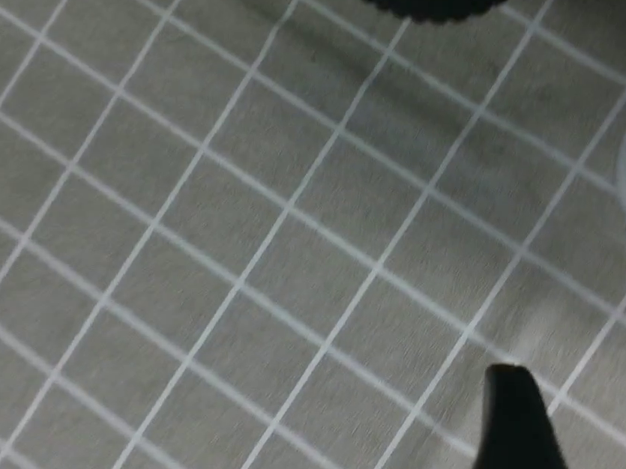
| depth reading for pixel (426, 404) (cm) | 28.6 |
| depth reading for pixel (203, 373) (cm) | 31.4 |
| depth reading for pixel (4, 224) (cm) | 34.4 |
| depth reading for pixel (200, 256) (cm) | 31.7 |
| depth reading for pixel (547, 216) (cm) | 27.9 |
